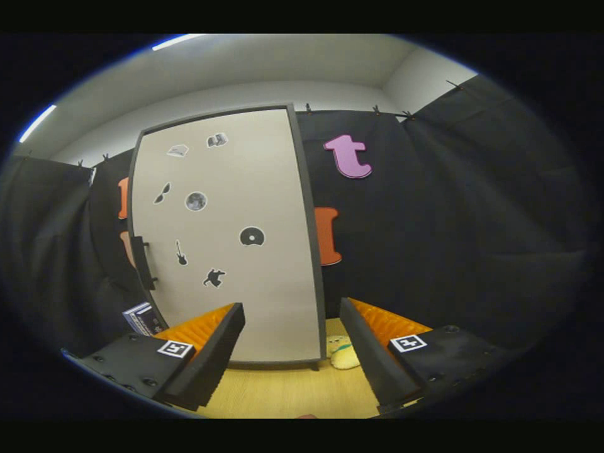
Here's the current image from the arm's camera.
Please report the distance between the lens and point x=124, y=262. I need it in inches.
33.2 in
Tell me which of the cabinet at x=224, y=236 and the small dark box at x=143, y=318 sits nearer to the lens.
The cabinet
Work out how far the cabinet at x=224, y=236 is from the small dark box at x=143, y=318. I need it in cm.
55.2 cm
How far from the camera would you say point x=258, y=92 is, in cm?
144.9 cm
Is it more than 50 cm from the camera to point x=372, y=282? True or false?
True
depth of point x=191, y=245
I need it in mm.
363 mm
